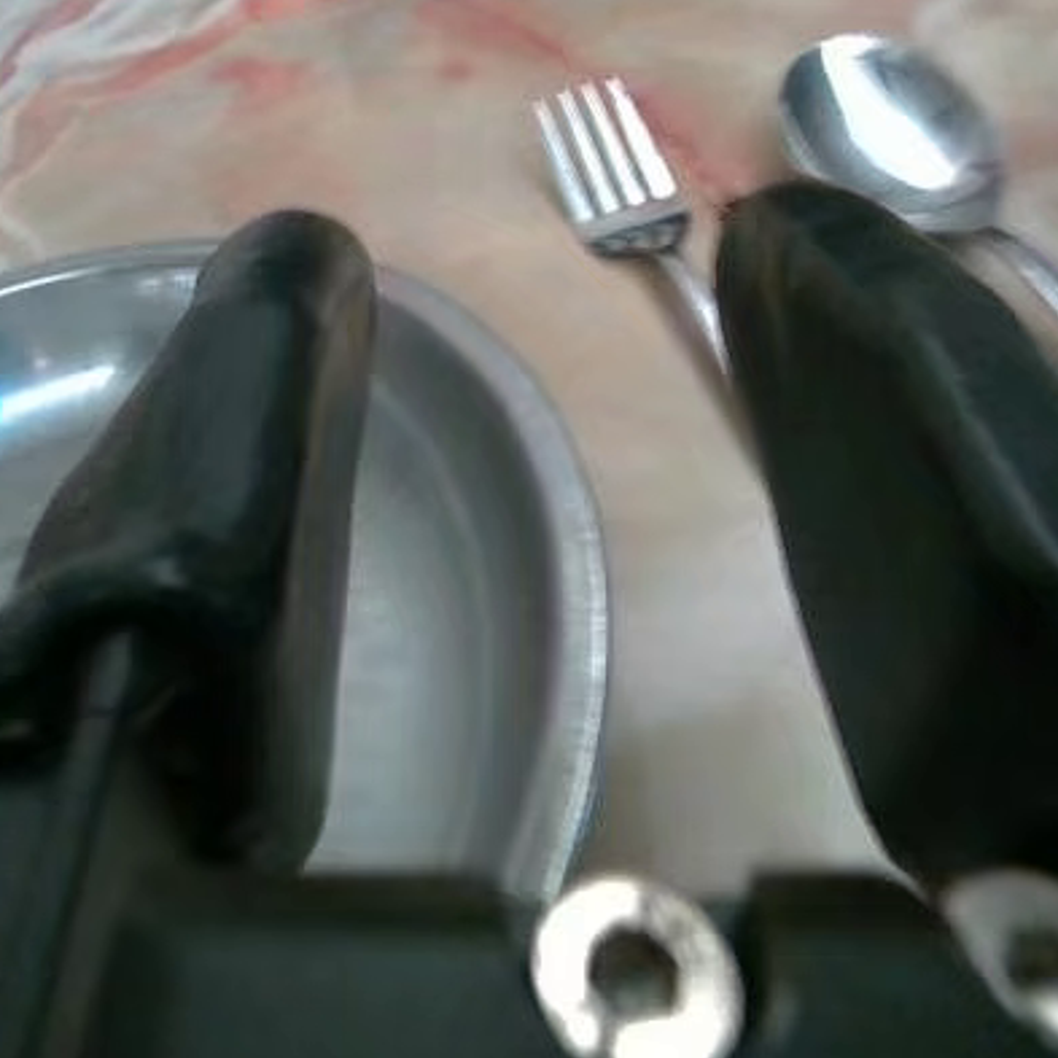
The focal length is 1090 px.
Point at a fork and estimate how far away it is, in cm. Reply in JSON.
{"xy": [609, 176], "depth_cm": 24.4}
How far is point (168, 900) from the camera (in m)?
0.055
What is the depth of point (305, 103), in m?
0.320
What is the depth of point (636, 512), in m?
0.173
